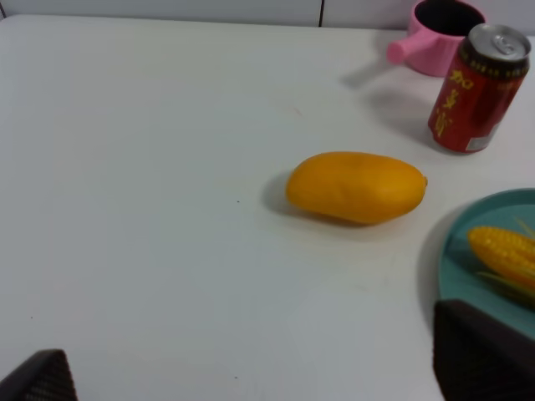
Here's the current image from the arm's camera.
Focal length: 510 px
How broad is the mango? Reply in plain English.
The mango has a width of 7 cm.
